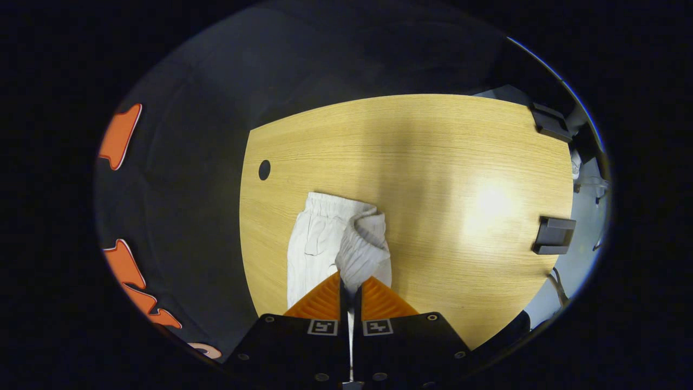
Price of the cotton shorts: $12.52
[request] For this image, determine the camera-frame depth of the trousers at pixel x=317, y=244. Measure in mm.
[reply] 281 millimeters.
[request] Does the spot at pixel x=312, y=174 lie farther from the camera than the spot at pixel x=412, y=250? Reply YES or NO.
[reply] YES.
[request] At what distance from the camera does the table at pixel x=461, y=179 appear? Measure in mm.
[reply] 180 millimeters.
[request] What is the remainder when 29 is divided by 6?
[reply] Five
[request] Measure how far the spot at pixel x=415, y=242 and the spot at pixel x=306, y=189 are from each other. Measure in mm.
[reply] 204 millimeters.
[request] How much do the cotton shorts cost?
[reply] $12.52
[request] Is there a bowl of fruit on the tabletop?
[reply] No, there is no bowl of fruit on the tabletop.
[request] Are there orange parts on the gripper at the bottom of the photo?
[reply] Yes, there are.
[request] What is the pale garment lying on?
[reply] The pale garment is lying on a wooden table.
